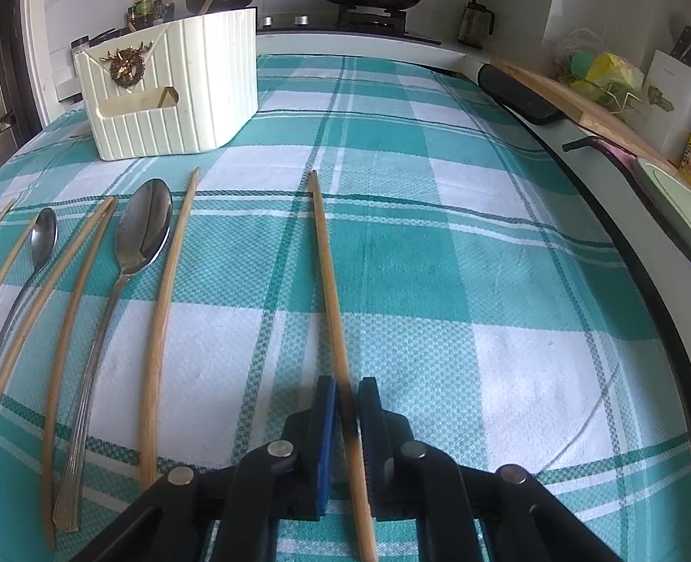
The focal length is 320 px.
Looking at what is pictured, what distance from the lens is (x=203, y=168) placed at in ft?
0.769

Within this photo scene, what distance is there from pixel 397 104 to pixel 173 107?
0.882 feet

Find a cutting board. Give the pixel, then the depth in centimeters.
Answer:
(561, 94), 30.1 centimeters

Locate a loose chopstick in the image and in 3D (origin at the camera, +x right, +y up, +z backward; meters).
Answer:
[161,326], at (-0.088, -0.021, -0.136)

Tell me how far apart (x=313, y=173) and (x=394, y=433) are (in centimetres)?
20.0

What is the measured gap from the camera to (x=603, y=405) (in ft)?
0.396

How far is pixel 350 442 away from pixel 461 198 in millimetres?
190

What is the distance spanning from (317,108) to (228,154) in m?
0.139

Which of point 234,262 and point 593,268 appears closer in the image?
point 234,262

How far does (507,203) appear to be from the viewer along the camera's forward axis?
23.1 cm

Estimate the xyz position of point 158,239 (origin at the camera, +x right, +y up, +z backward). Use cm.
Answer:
(-10.9, 2.5, -16.6)

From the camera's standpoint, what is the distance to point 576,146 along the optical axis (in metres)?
0.248

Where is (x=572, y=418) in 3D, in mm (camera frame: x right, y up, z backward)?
(110, -64, -117)

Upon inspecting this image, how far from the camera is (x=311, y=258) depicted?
17.4 cm

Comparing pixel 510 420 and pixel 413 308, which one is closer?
pixel 510 420

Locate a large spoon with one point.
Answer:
[140,247]

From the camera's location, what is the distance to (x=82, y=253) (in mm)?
166

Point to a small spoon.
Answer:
(38, 247)

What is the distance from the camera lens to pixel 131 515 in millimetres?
41

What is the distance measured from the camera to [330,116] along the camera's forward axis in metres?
0.315

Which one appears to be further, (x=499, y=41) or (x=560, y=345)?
(x=499, y=41)
